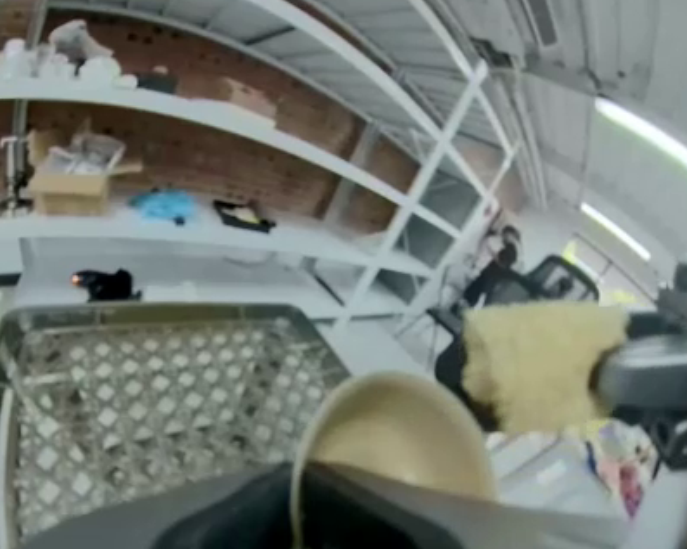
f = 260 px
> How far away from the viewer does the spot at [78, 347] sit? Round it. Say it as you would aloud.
ten inches
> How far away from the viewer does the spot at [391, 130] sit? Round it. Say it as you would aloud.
seventy-one inches
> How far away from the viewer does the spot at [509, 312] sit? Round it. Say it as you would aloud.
five inches
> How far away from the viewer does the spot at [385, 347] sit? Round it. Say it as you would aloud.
seventy-eight inches
